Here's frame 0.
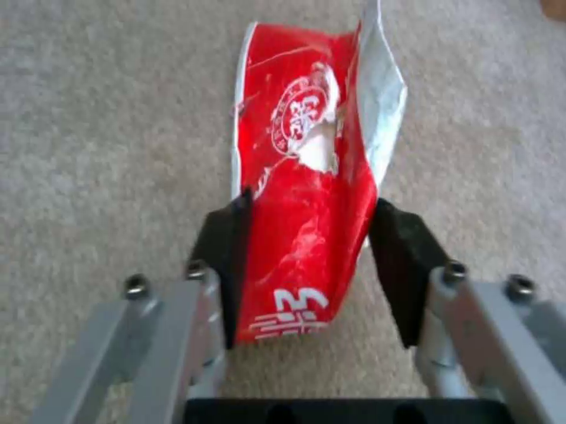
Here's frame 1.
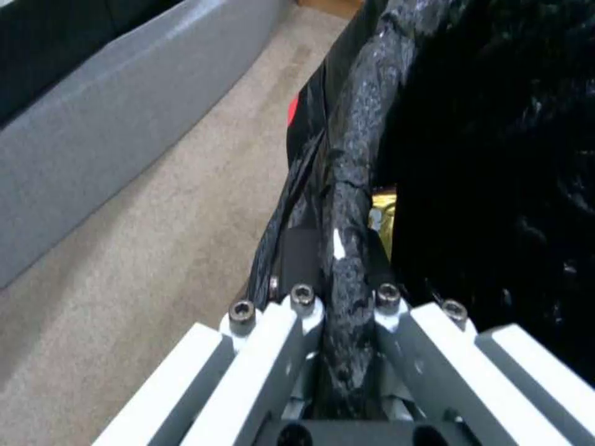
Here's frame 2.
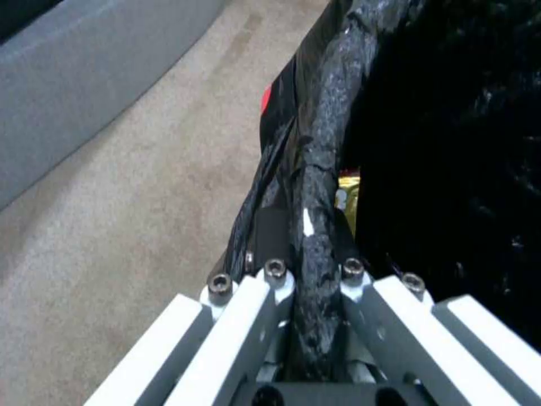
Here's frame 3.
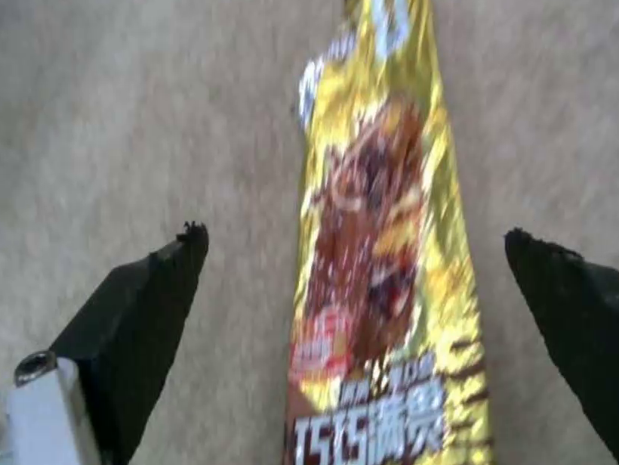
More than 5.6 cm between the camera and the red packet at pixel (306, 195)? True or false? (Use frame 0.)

True

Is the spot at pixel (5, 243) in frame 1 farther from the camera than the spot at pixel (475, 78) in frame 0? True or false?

True

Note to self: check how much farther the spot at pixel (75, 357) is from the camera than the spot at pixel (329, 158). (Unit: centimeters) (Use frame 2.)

About 27.5 cm

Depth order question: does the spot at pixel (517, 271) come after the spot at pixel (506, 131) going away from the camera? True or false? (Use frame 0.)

False

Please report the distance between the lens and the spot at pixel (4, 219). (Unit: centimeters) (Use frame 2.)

About 46.0 cm

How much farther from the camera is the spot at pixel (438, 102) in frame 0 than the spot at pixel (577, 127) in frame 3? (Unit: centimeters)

10.5 cm

